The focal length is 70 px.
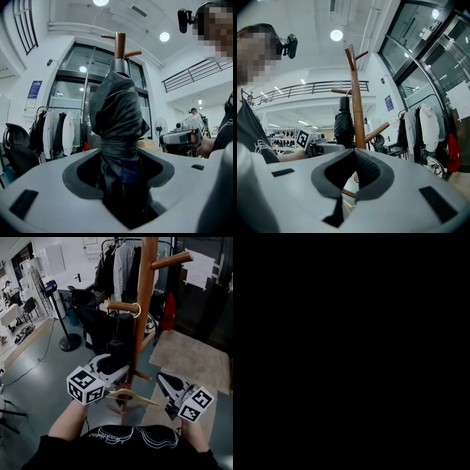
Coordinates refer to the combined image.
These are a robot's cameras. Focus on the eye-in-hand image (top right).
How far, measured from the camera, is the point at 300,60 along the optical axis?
2686mm

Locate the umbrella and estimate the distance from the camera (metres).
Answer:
(343, 123), 0.210 metres

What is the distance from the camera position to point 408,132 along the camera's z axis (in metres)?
1.048

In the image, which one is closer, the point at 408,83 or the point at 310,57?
the point at 408,83

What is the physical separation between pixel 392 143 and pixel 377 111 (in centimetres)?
134.1

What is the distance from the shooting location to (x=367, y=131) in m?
2.831

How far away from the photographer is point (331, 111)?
11.419 ft

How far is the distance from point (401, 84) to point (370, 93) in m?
1.202

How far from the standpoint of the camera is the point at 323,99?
7.977 feet

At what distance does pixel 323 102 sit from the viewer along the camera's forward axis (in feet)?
7.891

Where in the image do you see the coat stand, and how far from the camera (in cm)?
(356, 105), 21.1 cm

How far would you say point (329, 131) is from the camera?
5.615m

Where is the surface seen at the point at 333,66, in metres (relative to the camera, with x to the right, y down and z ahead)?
(-1.103, -2.706, 3.141)

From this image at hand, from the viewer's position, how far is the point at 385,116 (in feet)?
6.998

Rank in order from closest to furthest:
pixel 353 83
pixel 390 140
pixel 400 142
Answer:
pixel 353 83, pixel 400 142, pixel 390 140

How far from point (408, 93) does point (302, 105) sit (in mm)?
3519

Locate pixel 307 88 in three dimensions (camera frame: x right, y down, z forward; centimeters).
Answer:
(-208.9, -128.9, 267.8)

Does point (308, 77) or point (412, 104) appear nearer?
point (412, 104)

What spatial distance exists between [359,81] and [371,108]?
1422mm
